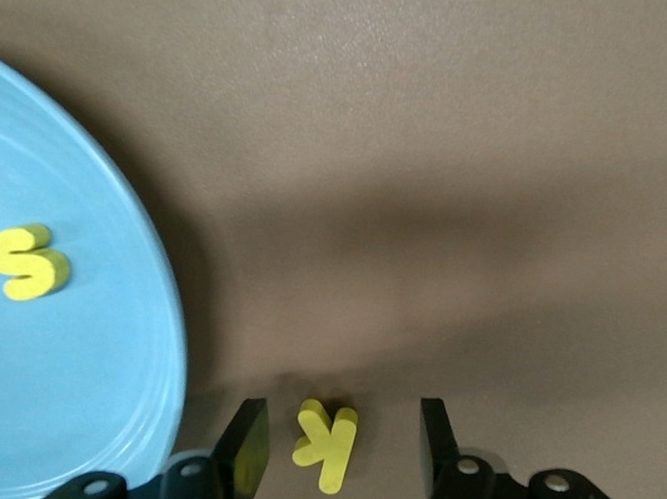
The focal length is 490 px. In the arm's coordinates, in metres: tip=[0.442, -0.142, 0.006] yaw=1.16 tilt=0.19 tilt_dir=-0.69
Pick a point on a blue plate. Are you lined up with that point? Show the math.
Blue plate: pixel (78, 367)
Spot straight below the gripper: (347, 395)
Offset right in the picture ≈ -0.099 m
Offset up in the picture ≈ 0.014 m
Picture right, in the arm's axes = (cos(yaw), sin(yaw)) = (cos(1.16), sin(1.16)) = (0.399, 0.917)
Picture up, in the arm's axes = (-sin(yaw), cos(yaw)) = (-0.917, 0.399)
Move = offset right · picture right + offset up · picture up = -0.099 · (0.399, 0.917) + 0.014 · (-0.917, 0.399) = (-0.052, -0.085) m
New position = tip + move = (0.442, -0.142) + (-0.052, -0.085) = (0.390, -0.227) m
Length of the move = √((-0.052)² + (-0.085)²) = 0.100 m
Lined up (within 0.02 m)? 0.100 ≥ 0.02, so no
